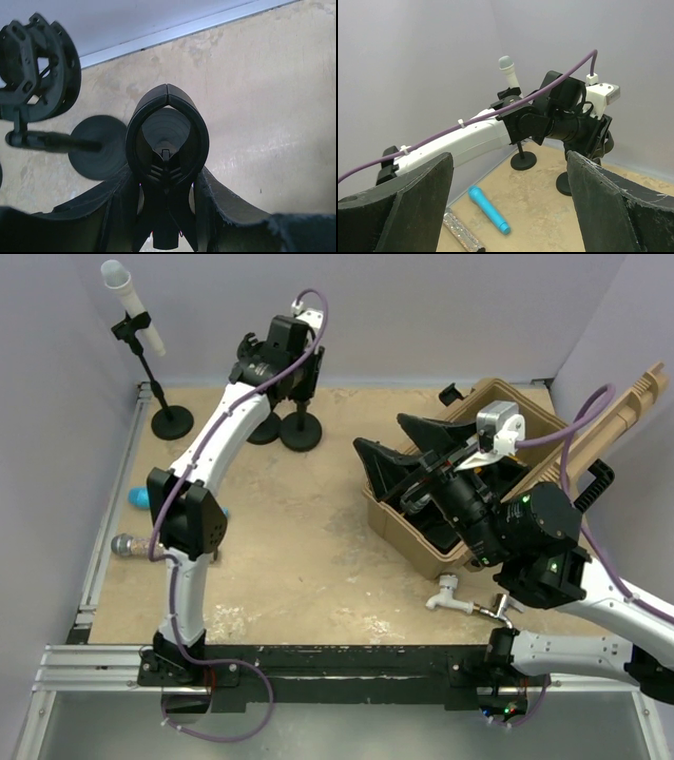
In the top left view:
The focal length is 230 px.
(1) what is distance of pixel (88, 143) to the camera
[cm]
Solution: ~32cm
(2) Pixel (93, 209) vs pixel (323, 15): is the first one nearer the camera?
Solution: yes
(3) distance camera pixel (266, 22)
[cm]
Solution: ~38cm
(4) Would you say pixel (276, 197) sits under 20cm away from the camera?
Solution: no
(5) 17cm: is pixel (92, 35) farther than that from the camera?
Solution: yes
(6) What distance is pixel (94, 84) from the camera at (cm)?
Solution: ~40cm
